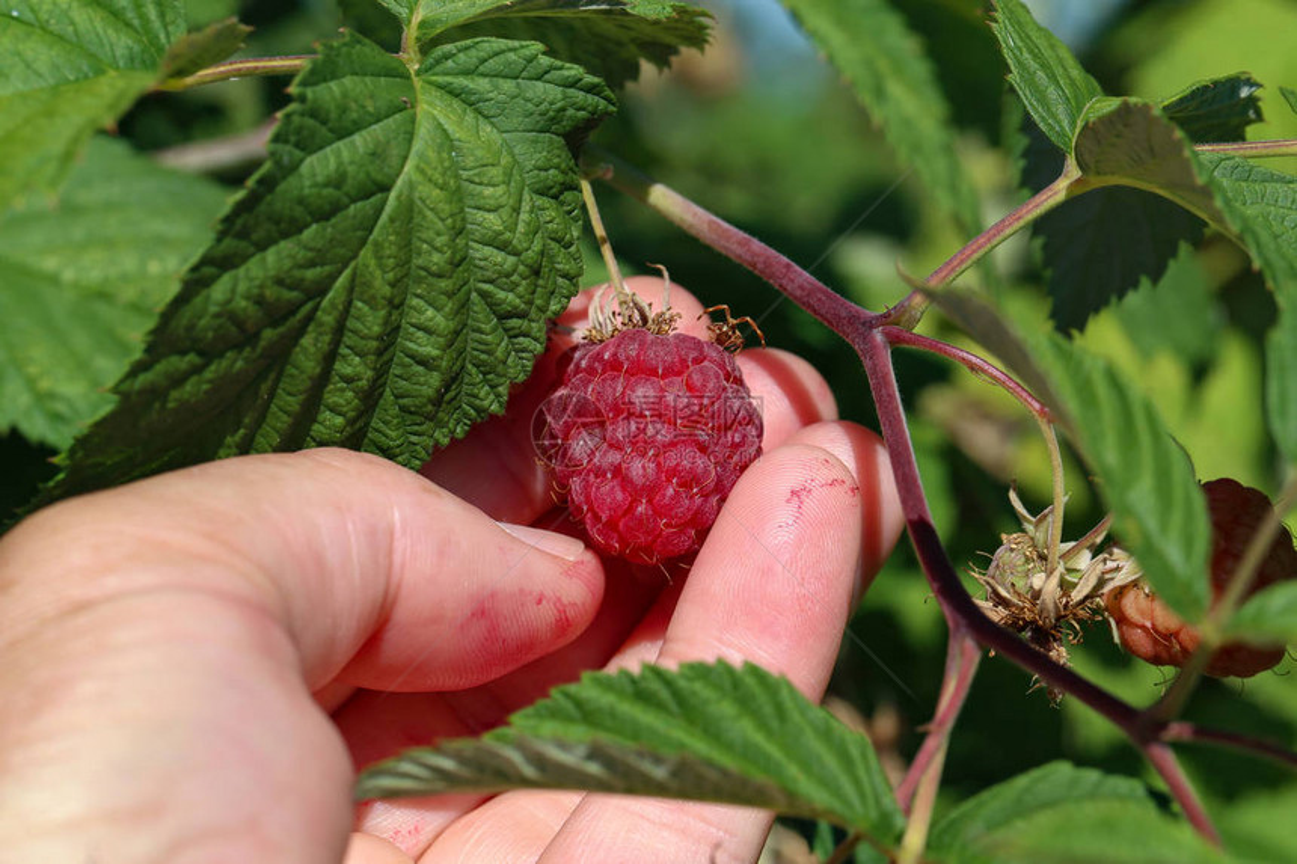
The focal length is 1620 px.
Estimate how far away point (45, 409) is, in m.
0.15
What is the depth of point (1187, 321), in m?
0.22
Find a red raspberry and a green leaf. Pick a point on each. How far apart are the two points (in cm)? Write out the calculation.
Red raspberry: at (649, 439), depth ≈ 15.4 cm
Green leaf: at (367, 266), depth ≈ 13.8 cm
Difference across the image ≈ 2.8 cm
Depth difference = 15.4 - 13.8 = 1.6 cm
Distance = √(difference across the image² + depth difference²) = √(2.8² + 1.6²) = 3.2 cm
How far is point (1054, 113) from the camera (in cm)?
14.4
